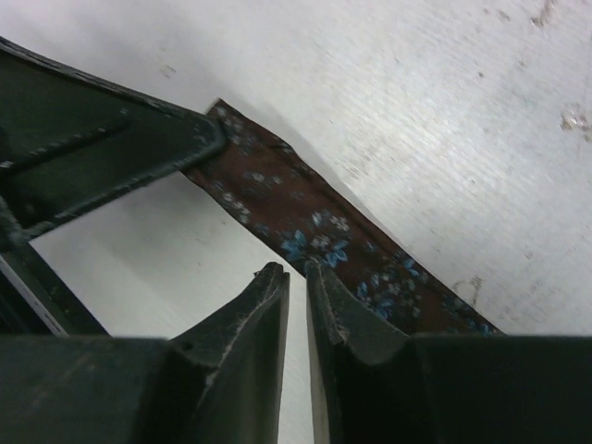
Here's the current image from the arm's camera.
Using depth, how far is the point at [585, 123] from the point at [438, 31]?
roughly 7.0 centimetres

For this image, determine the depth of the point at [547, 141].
roughly 15.8 centimetres

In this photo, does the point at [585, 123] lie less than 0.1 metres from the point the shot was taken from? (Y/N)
N

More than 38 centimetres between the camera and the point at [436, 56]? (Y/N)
N

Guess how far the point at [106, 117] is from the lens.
roughly 14.7 centimetres

